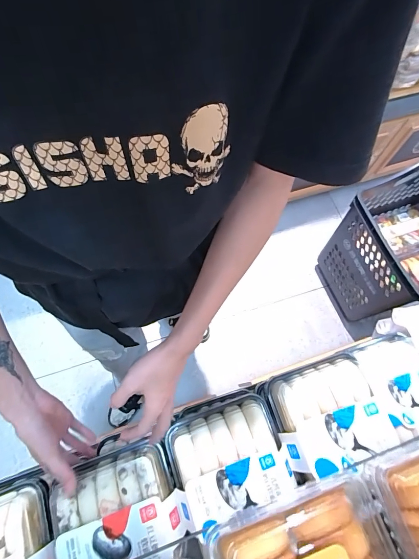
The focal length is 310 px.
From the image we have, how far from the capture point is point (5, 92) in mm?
174

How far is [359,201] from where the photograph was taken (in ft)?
3.042

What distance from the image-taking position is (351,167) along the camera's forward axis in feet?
0.840

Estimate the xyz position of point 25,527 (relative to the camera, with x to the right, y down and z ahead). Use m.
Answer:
(-0.230, 0.309, 0.384)

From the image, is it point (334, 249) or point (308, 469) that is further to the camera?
point (334, 249)

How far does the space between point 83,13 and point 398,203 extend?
4.181 ft

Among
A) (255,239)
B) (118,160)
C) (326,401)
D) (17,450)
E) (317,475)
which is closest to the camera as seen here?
(118,160)

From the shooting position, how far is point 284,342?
4.238ft

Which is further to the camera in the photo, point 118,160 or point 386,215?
point 386,215

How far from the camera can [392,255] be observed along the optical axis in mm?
869

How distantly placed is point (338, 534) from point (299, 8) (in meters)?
0.380

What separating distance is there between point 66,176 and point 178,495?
0.420 m

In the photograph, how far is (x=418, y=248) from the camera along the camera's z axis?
3.859 feet

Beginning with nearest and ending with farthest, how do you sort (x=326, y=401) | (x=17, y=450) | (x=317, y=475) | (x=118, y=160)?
(x=118, y=160), (x=317, y=475), (x=326, y=401), (x=17, y=450)

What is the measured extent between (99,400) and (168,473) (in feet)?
2.656

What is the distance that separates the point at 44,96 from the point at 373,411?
0.507 metres

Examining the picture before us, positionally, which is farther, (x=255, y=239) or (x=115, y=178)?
(x=255, y=239)

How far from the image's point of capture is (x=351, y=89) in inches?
8.16

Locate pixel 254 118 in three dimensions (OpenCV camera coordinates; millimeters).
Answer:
(34, -120, 229)

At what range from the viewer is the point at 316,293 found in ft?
4.362

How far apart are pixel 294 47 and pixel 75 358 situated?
4.052 feet

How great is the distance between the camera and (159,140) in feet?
0.679

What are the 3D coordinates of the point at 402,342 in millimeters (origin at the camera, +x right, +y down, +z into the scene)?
(361, 118, 574)
